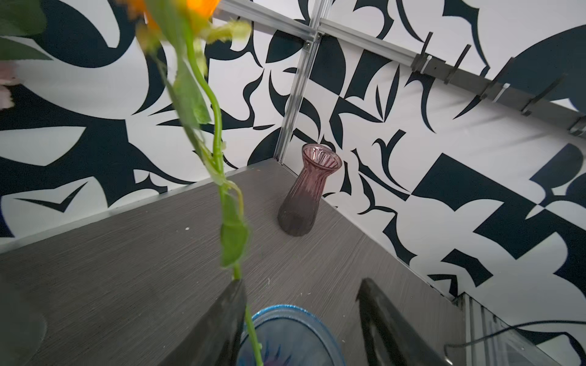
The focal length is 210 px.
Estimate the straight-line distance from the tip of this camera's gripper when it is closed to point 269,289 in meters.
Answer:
0.368

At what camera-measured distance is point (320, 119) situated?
2.338 ft

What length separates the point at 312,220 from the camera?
1.755 feet

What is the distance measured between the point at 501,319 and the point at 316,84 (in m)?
0.822

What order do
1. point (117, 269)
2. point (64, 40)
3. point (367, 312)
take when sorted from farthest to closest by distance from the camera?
point (117, 269), point (64, 40), point (367, 312)

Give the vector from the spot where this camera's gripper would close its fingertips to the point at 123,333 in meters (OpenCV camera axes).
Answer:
(-0.258, 0.166, 0.205)

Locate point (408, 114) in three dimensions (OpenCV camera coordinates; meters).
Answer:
(0.290, -0.153, 0.552)

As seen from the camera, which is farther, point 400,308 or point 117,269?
point 400,308

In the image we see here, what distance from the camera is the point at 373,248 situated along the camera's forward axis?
0.604 meters

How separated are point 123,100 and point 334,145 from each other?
556mm

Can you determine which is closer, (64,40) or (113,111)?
(64,40)

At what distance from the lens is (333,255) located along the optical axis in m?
0.534

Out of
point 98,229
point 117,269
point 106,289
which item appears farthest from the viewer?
point 98,229

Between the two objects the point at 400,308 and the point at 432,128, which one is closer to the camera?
the point at 400,308

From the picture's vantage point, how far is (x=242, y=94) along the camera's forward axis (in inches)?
22.73

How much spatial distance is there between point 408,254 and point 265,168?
543 mm

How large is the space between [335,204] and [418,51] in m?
0.493

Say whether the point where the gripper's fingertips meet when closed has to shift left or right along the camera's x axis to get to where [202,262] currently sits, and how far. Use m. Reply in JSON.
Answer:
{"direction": "left", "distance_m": 0.197}

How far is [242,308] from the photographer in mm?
90

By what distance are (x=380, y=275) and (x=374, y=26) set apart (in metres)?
0.616

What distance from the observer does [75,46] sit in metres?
0.302

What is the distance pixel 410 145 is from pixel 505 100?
20.0 centimetres

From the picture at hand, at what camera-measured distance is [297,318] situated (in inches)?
7.38

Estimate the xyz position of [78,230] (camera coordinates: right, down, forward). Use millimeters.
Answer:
(-417, 98, 384)

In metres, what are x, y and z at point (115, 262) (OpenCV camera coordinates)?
(-0.330, 0.146, 0.363)

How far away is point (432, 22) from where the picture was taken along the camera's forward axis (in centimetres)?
47.7

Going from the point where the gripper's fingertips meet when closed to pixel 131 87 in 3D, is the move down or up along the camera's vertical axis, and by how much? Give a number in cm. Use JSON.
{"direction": "up", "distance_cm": 20.2}
